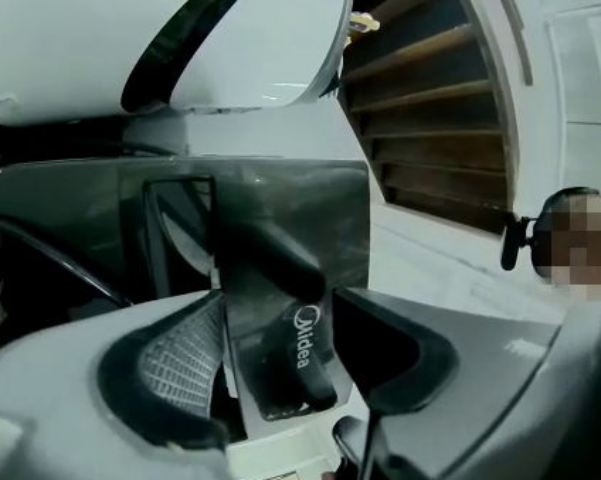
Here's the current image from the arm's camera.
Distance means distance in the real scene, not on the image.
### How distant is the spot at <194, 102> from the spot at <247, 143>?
1.210 m.

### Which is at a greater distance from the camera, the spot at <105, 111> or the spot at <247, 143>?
The spot at <247, 143>.

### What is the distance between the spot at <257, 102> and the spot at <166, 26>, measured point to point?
0.275 m.

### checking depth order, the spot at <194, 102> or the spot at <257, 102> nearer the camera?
The spot at <194, 102>.

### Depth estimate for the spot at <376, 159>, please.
1.911 m.

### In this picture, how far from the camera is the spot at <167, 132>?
1.245 m.

